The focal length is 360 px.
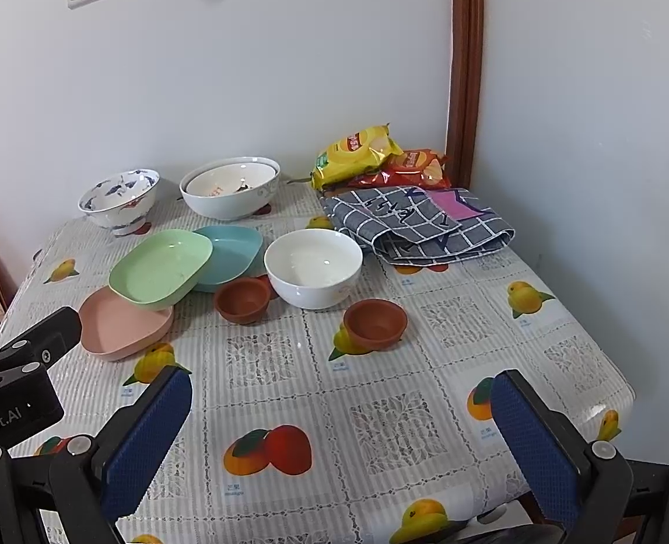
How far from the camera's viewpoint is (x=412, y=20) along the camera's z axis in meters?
0.632

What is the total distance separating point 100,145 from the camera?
2.059ft

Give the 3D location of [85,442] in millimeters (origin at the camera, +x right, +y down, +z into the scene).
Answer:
(-62, 42, 66)

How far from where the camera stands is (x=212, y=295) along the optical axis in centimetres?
47.4

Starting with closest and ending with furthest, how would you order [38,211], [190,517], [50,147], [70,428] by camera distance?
[190,517], [70,428], [50,147], [38,211]

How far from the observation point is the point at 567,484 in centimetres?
6.0

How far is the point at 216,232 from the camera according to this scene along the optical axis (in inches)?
22.17

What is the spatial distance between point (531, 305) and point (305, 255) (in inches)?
12.61

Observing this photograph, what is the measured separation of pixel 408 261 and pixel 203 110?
51.8 cm

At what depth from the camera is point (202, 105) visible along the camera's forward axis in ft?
2.135

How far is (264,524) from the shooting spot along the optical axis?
0.804ft

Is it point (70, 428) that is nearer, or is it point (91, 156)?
point (70, 428)

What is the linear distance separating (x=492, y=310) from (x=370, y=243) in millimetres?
187

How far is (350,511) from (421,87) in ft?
2.651

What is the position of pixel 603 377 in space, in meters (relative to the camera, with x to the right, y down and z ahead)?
(0.329, 0.131, 0.336)

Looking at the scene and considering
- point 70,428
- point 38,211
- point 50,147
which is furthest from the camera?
point 38,211

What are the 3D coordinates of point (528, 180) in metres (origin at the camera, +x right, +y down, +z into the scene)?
(0.383, -0.182, 0.623)

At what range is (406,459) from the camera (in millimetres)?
293

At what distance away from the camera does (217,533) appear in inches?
9.22

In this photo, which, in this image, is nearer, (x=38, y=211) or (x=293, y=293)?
(x=293, y=293)

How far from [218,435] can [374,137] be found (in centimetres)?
56.9

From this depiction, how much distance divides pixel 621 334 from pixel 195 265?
659mm

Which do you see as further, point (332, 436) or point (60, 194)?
point (60, 194)
